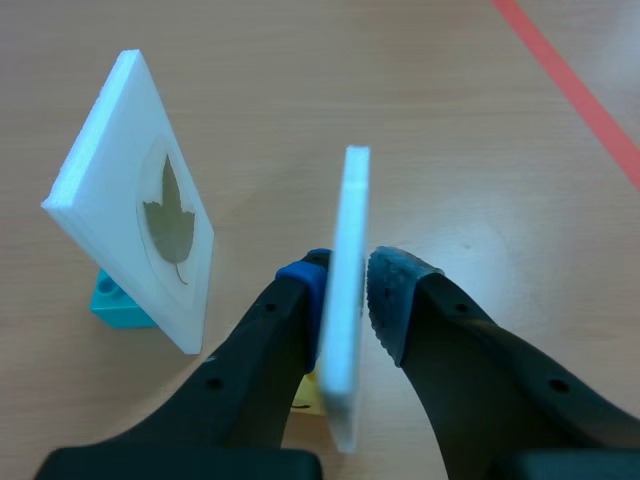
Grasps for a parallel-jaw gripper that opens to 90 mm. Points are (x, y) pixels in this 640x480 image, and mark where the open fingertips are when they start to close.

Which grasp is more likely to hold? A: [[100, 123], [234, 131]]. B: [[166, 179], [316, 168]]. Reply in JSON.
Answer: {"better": "A", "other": "finger_hits_object"}

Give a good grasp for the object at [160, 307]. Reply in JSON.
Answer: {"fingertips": [[108, 305], [181, 109]]}

